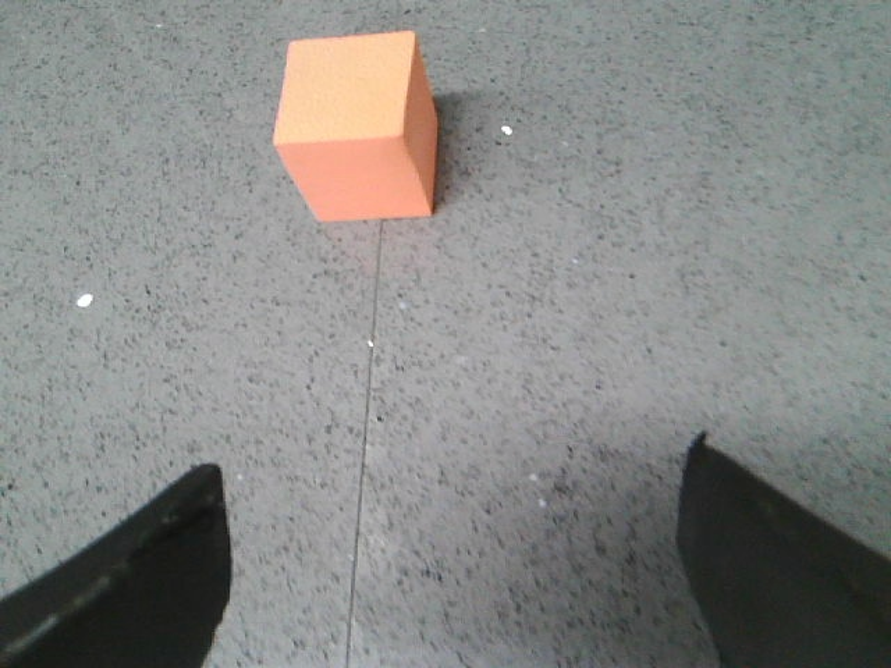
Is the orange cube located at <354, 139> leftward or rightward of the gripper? left
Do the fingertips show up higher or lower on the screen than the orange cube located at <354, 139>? lower
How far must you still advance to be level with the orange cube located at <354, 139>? 20.3 cm
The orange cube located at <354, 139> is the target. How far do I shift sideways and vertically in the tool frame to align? 4.2 cm to the left, then 3.9 cm up
